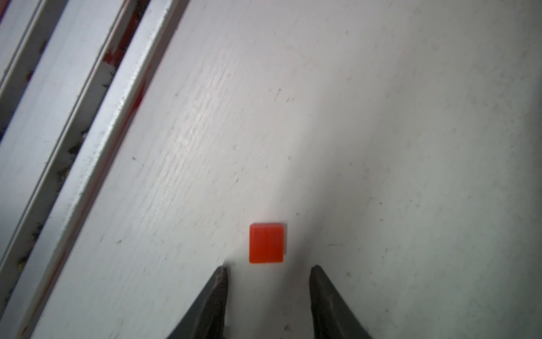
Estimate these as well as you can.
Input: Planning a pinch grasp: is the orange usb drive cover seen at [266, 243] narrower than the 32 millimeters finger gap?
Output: yes
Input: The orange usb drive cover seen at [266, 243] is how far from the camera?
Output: I'd estimate 9.7 centimeters.
